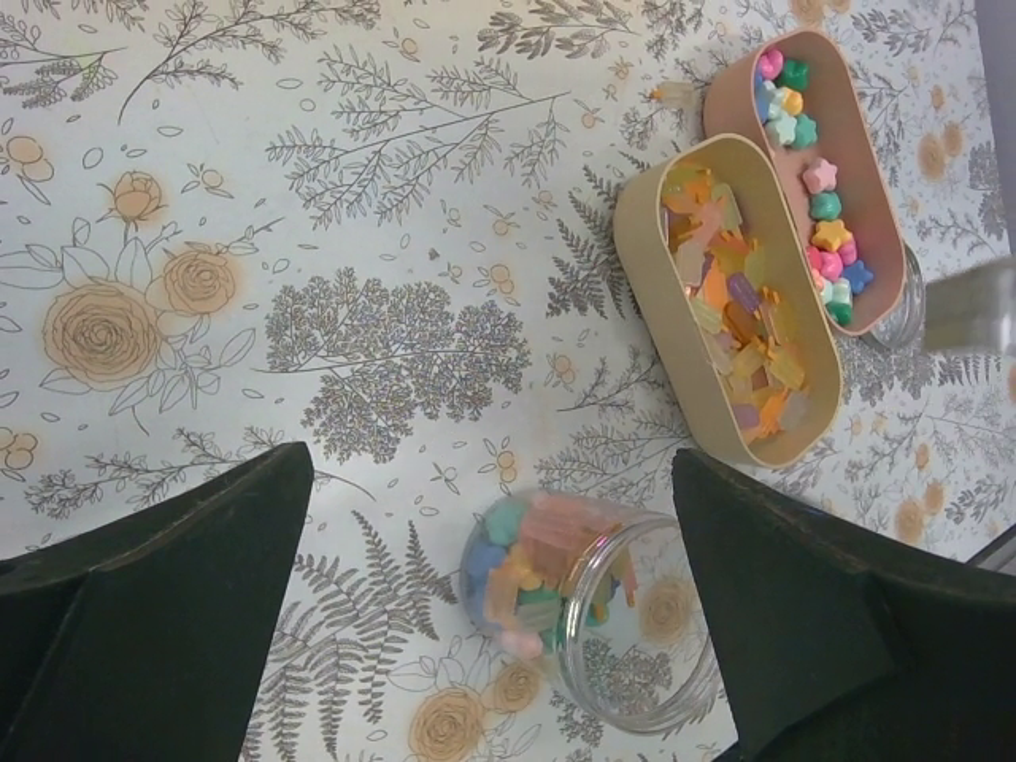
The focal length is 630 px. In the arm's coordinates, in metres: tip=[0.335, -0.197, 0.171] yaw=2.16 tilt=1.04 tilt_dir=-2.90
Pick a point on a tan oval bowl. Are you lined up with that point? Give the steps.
Tan oval bowl: pixel (831, 99)
Going straight down, the gripper lands at: (328, 447)
Error right in the picture ≈ 0.311 m
Error up in the picture ≈ 0.225 m
Picture right, in the arm's axes = (cos(yaw), sin(yaw)) = (cos(2.16), sin(2.16)) = (-0.556, 0.831)
Picture up, in the arm's axes = (-sin(yaw), cos(yaw)) = (-0.831, -0.556)
Move = error right × picture right + error up × picture up = 0.311 × (-0.556, 0.831) + 0.225 × (-0.831, -0.556) = (-0.360, 0.133) m
Target = tip + move = (0.335, -0.197) + (-0.360, 0.133) = (-0.025, -0.064) m
Distance to move = √((-0.360)² + 0.133²) = 0.384 m
Lined up (within 0.02 m)? 0.384 ≥ 0.02, so no
